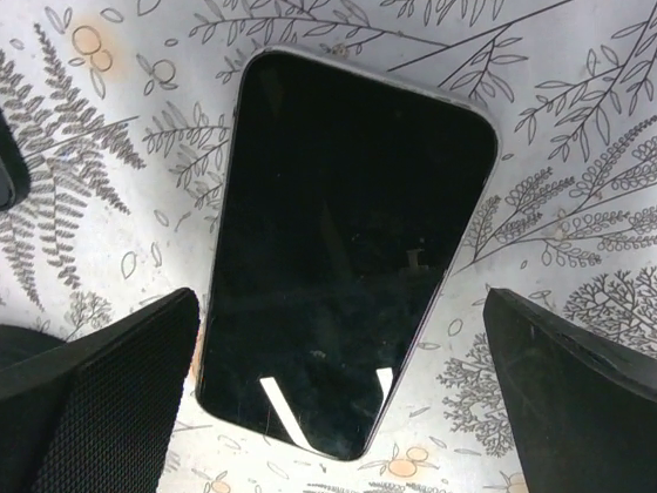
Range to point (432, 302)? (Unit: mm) roughly 154 millimeters
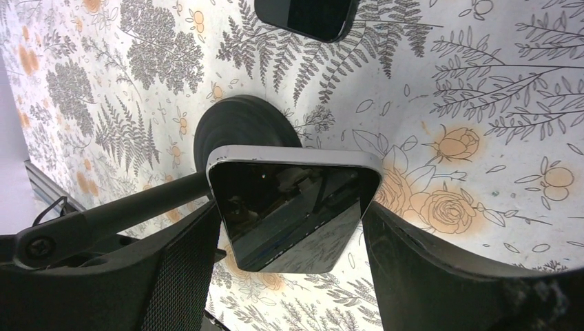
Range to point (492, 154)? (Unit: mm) roughly 149 millimeters
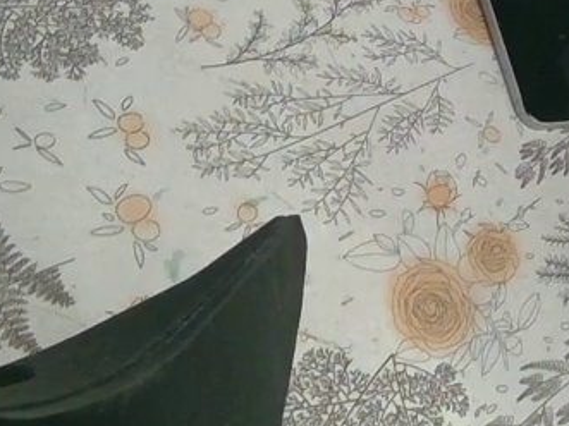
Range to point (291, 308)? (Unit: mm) roughly 143 millimeters
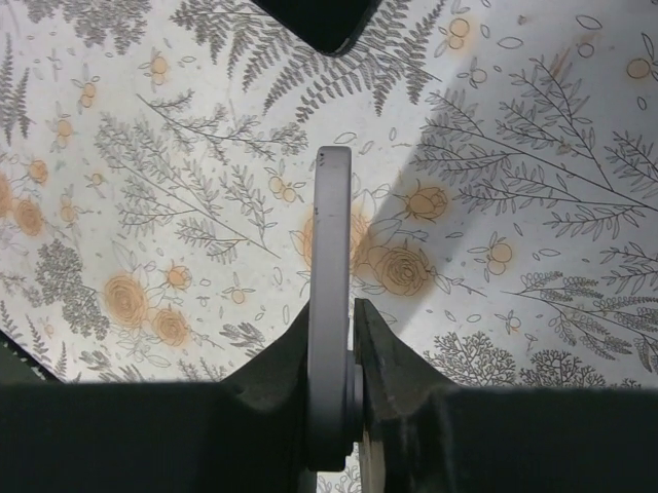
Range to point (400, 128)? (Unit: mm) roughly 226 millimeters
